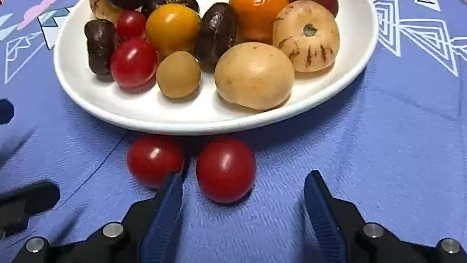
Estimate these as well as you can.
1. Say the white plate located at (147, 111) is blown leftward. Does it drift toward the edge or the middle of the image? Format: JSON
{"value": "the edge"}
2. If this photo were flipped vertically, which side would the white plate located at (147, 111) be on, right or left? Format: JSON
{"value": "left"}
